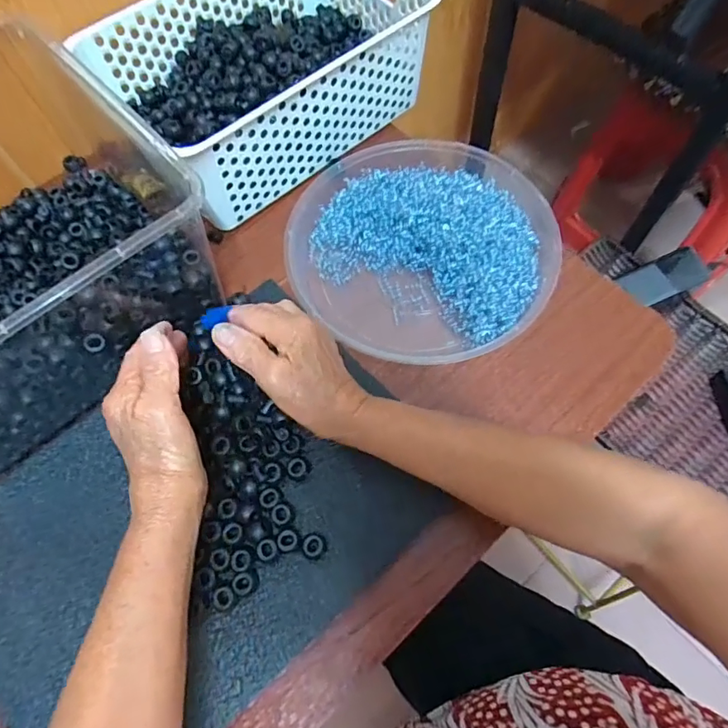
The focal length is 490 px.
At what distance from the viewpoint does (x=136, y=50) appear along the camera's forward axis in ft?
1.592

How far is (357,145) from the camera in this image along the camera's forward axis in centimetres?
52.0

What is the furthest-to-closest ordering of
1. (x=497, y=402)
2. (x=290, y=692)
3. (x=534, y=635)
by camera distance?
(x=534, y=635), (x=497, y=402), (x=290, y=692)

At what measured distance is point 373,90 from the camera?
477 millimetres

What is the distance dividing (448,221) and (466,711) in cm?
38.7

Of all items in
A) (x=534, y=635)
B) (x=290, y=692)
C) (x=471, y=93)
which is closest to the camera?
(x=290, y=692)

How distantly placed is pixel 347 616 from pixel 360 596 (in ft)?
0.052

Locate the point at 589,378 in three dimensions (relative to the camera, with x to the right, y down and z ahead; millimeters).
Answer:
(184, 12, 400)

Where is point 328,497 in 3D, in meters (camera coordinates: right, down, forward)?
(-0.026, 0.100, 0.366)

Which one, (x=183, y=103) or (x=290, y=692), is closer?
(x=290, y=692)

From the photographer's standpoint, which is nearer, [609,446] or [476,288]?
[476,288]

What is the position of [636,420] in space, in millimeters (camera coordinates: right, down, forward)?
(340, 71, 610)

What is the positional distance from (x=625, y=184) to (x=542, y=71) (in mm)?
312

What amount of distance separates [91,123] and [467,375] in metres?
0.470

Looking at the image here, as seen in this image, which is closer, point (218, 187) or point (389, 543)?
point (389, 543)

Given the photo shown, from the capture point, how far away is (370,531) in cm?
36.0

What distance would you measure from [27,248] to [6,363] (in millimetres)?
147

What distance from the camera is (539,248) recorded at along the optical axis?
434 millimetres

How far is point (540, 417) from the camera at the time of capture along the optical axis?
0.397 metres

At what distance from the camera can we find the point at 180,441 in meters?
0.300

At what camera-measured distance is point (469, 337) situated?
41.4 centimetres

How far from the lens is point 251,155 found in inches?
16.81

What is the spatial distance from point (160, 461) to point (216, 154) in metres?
0.253
